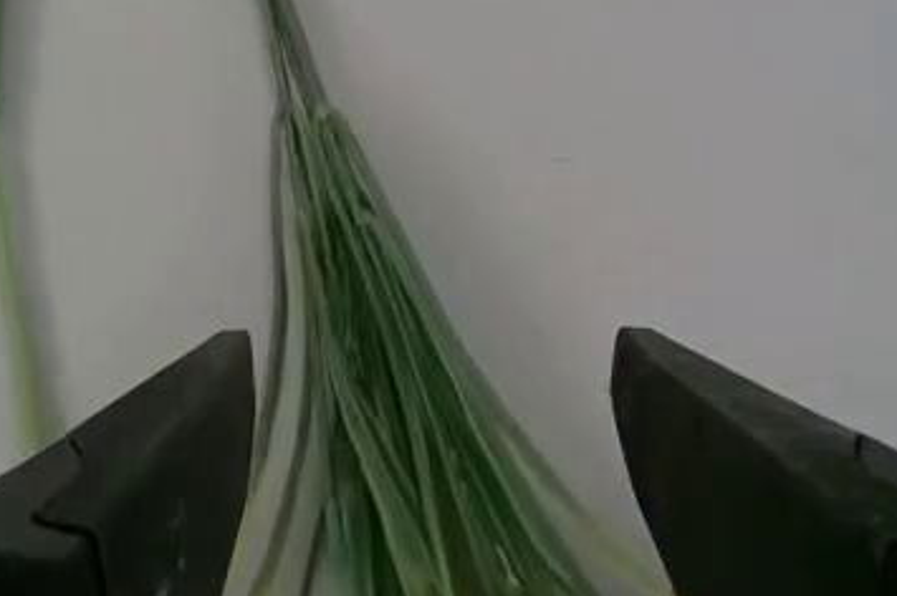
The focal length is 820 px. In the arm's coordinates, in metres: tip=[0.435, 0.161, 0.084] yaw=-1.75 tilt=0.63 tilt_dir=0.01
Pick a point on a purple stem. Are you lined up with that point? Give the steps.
Purple stem: at (362, 400)
Where the gripper would land if it went straight down: (454, 397)
Offset right in the picture ~ -0.020 m
Offset up in the picture ~ -0.001 m
Picture right, in the arm's axes = (cos(yaw), sin(yaw)) = (cos(-1.75), sin(-1.75)) = (-0.178, -0.984)
Picture up, in the arm's axes = (-sin(yaw), cos(yaw)) = (0.984, -0.178)
Move = offset right * picture right + offset up * picture up = -0.020 * (-0.178, -0.984) + (-0.001) * (0.984, -0.178) = (0.003, 0.020) m
Goal = tip + move = (0.435, 0.161) + (0.003, 0.020) = (0.438, 0.181) m
Distance to move = sqrt(0.003**2 + 0.020**2) = 0.02022 m
Lined up (within 0.02 m)? 0.02022 >= 0.02, so no
